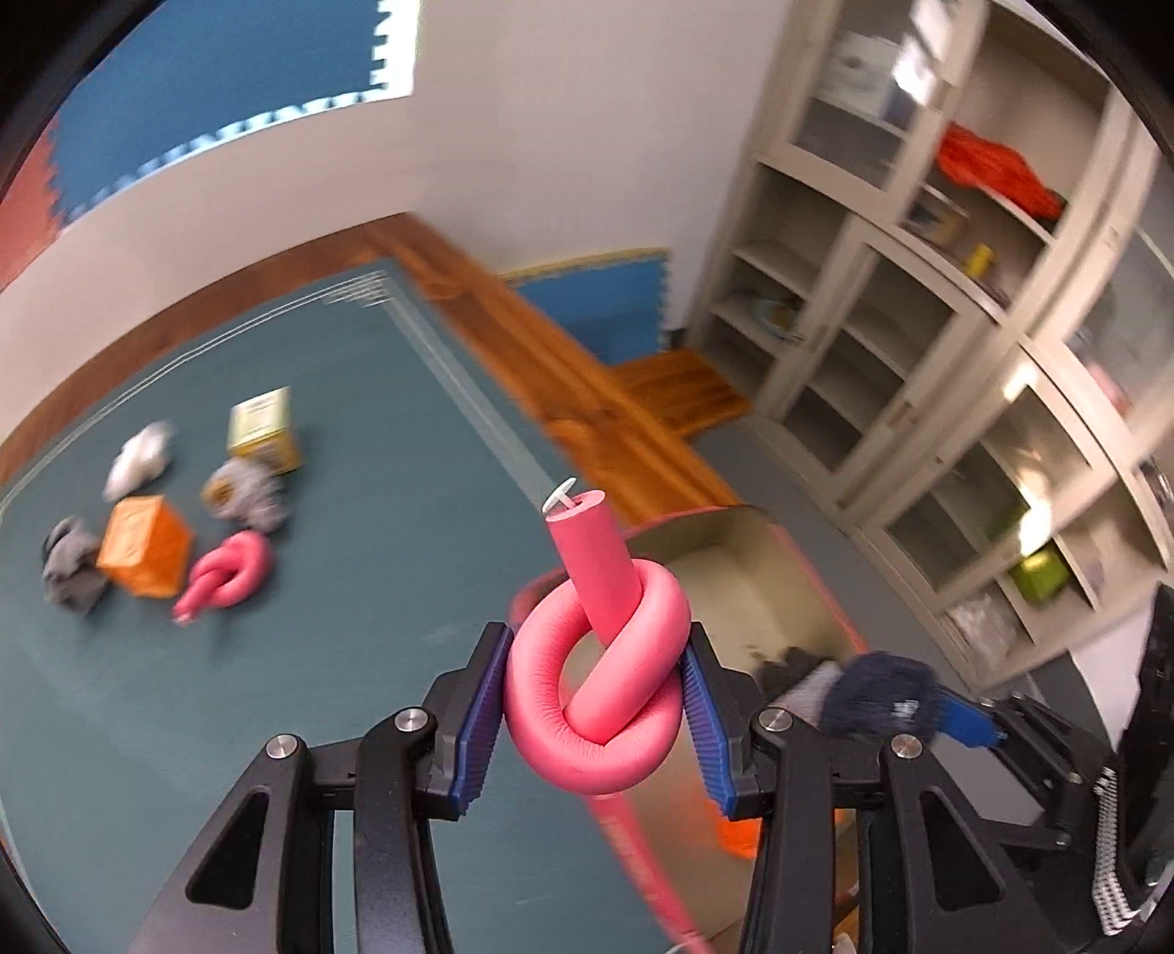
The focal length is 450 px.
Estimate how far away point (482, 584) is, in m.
0.284
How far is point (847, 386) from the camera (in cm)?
130.1
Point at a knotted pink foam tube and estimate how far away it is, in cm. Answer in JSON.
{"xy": [617, 730], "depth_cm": 9.6}
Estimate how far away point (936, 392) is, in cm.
91.6
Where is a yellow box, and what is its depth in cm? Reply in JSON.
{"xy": [258, 422], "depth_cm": 26.6}
